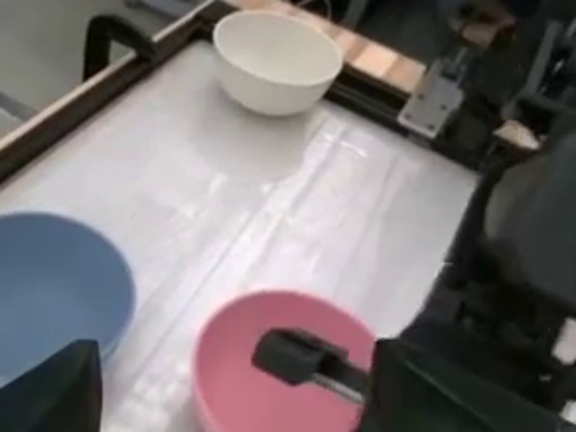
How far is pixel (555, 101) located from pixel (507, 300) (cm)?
About 8.5 centimeters.
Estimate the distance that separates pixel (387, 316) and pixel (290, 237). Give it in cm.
About 12.1 centimeters.
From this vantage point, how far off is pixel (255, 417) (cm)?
About 48.6 centimeters.
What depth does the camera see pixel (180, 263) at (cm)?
About 58.4 centimeters.
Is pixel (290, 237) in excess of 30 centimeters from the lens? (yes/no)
Yes.
